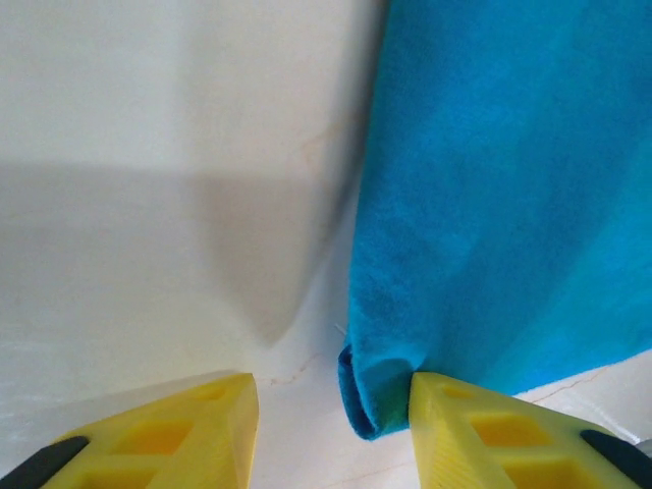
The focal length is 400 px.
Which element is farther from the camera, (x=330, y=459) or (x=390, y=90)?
(x=330, y=459)

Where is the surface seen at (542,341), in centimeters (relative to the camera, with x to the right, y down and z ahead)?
(6.9, 3.1, 12.6)

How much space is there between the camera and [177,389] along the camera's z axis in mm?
87

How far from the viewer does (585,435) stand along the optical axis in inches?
2.44

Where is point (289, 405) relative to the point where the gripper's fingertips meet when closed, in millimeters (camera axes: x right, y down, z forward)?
(-11, 7, 10)

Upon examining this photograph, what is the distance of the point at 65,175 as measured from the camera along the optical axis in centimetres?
6.2

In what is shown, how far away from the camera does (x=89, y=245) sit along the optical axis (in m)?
0.067

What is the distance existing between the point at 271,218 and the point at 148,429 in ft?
0.145

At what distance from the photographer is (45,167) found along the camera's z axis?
6.0 centimetres

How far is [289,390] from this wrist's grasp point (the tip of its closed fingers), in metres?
0.013

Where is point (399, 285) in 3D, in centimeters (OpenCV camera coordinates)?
(1.7, 0.9, 9.1)

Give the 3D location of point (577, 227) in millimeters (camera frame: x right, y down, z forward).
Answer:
(70, -5, 111)

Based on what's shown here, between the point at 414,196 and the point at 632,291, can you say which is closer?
the point at 414,196

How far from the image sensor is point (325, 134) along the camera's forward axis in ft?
0.251

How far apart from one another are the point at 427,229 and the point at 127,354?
0.067 meters

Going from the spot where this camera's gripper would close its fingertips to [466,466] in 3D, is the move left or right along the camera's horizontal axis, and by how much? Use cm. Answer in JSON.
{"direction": "right", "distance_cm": 1.9}

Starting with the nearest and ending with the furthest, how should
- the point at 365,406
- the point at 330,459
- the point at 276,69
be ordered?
1. the point at 276,69
2. the point at 365,406
3. the point at 330,459

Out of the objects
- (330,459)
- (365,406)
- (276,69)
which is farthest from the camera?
(330,459)

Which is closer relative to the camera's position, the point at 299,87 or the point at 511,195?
the point at 299,87

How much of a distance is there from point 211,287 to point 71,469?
0.036 meters

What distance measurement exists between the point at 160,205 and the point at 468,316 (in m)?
0.079

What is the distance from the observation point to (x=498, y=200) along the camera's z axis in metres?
0.096

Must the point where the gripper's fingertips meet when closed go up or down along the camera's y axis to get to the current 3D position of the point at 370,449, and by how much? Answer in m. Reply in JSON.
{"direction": "down", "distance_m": 0.030}

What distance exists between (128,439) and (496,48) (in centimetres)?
9.8

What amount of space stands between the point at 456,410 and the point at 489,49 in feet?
0.224

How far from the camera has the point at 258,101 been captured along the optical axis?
0.069 m

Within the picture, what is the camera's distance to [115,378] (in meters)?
0.079
